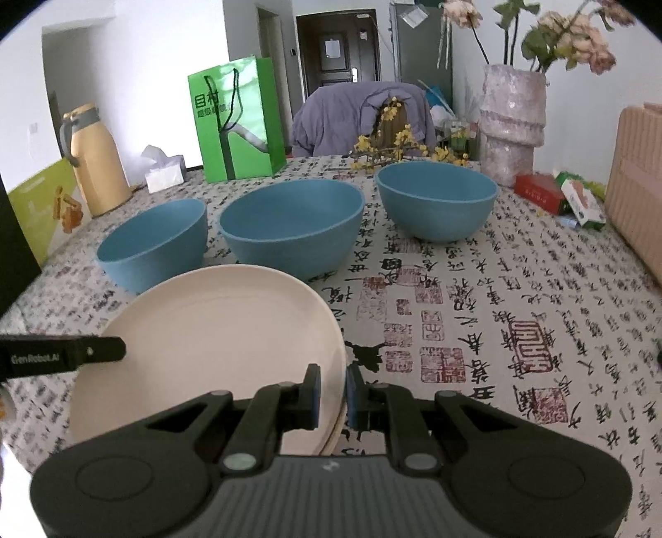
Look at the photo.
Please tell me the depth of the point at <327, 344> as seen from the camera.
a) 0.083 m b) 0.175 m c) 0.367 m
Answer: b
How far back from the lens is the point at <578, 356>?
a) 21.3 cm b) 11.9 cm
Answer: a
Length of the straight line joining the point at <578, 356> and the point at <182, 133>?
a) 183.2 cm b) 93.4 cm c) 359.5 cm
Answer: c
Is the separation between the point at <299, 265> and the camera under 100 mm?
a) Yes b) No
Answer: b
